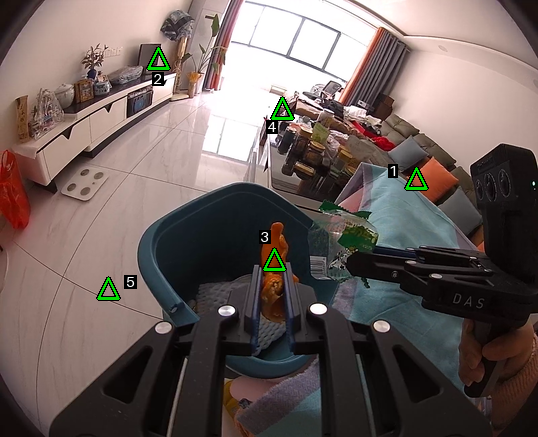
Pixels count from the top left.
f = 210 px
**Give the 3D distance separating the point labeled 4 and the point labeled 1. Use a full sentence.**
The point labeled 4 and the point labeled 1 are 4.7 ft apart.

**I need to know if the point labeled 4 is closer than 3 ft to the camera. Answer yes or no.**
no

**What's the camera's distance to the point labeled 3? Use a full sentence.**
The point labeled 3 has a depth from the camera of 0.5 ft.

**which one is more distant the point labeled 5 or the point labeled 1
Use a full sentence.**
Given the point labeled 5 and the point labeled 1, the farther one from the lens is the point labeled 1.

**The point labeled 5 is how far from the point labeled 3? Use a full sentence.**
The distance separating the point labeled 3 and the point labeled 5 is roughly 2.8 ft.

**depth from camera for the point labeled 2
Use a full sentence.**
The point labeled 2 has a depth from the camera of 5.4 ft.

